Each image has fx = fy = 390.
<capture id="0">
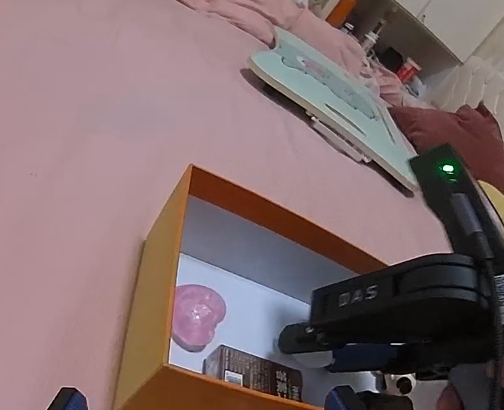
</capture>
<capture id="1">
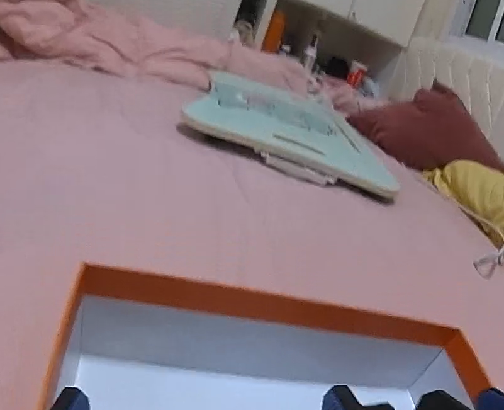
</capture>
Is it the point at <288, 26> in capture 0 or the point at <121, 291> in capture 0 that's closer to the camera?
Looks like the point at <121, 291> in capture 0.
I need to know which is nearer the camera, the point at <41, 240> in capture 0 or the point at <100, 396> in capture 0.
The point at <100, 396> in capture 0 is closer.
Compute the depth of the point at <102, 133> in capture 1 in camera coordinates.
Somewhere near 497 mm.
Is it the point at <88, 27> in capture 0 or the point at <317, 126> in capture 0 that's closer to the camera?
The point at <88, 27> in capture 0 is closer.
